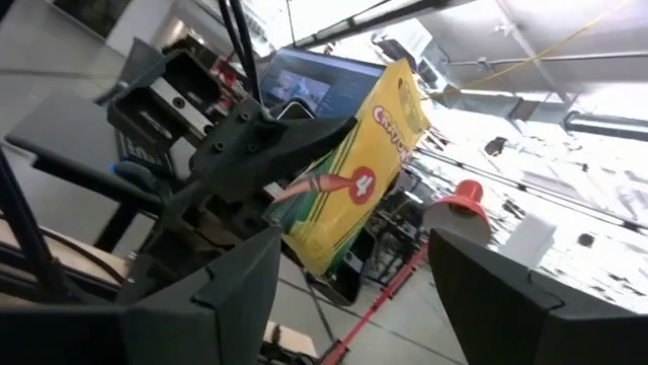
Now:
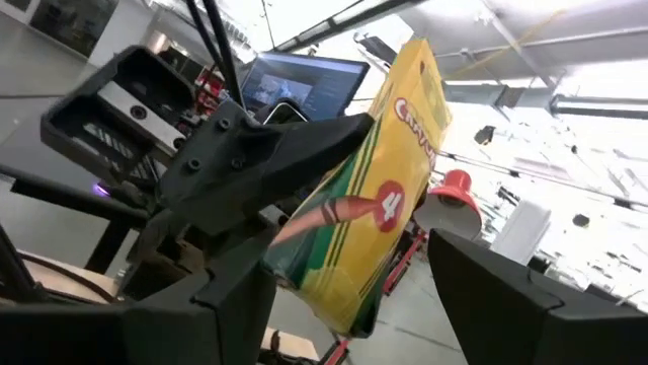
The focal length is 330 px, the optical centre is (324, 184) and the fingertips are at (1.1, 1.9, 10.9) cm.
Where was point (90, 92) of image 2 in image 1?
[145, 85]
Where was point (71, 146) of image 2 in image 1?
[129, 126]
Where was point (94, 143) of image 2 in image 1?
[144, 125]
